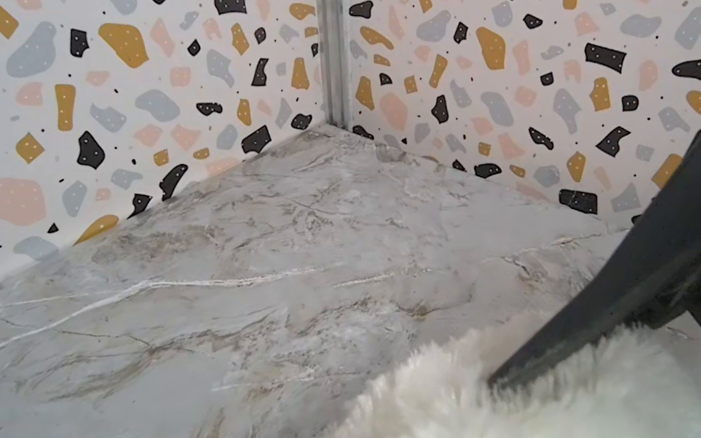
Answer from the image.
Prompt: If I'm looking through this camera, how far away is the spot at column 181, row 172? Measure in mm.
Response: 786 millimetres

Prompt: Quick one: depth of the spot at column 614, row 38? Measure in mm.
Response: 656 millimetres

Prompt: i need the depth for the spot at column 228, row 209
Measure in mm.
Response: 713 millimetres

Prompt: camera to the spot at column 587, row 170 distance pls
Measure in mm.
Response: 734 millimetres

Prompt: Which is nearest the camera out of the spot at column 511, row 391 and the spot at column 240, row 216?
Response: the spot at column 511, row 391

Prompt: Tell me how far it is between the spot at column 511, row 391 and the spot at column 587, row 170. Measure in mm.
Response: 694 millimetres

Prompt: Depth to the spot at column 104, row 315, please. Measure in mm.
Response: 564 millimetres

